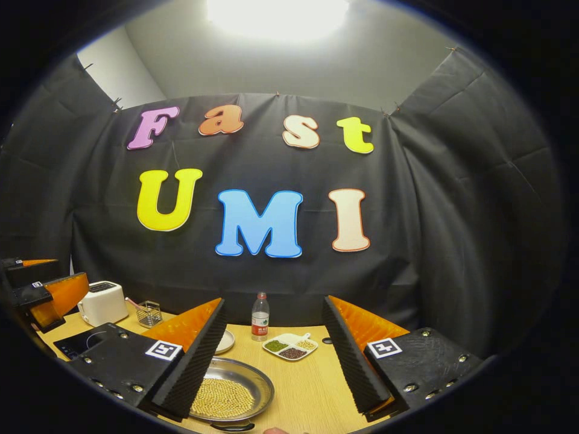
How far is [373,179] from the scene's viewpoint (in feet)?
2.754

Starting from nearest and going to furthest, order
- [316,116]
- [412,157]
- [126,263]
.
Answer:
[126,263], [412,157], [316,116]

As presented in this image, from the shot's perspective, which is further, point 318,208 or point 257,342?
point 318,208

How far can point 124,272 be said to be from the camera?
0.627m

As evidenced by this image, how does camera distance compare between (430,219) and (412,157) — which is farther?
(412,157)

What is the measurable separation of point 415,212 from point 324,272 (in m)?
0.505

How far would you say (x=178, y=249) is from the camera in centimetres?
70.7

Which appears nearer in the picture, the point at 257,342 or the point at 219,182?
the point at 257,342

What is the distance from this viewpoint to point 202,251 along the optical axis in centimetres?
72.1

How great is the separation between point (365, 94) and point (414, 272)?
1.840m

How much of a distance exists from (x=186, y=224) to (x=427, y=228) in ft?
3.337

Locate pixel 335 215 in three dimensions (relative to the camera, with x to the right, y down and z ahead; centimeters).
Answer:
(19.5, -0.8, 79.7)

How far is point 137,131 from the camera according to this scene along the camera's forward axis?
0.746m

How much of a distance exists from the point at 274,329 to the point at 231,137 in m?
0.995

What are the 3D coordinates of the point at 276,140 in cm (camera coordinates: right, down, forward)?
(-5.5, -41.0, 84.8)

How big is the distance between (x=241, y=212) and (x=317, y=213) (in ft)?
1.027

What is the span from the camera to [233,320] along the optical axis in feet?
2.223

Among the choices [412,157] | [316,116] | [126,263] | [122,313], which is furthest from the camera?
[316,116]

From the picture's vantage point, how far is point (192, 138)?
2.657 ft

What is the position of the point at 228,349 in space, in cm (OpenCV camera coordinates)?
(-18.8, 49.2, 46.7)

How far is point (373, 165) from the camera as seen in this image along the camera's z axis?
2.810 feet

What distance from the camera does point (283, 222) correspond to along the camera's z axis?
2.547 feet

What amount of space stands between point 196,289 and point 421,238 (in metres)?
0.986
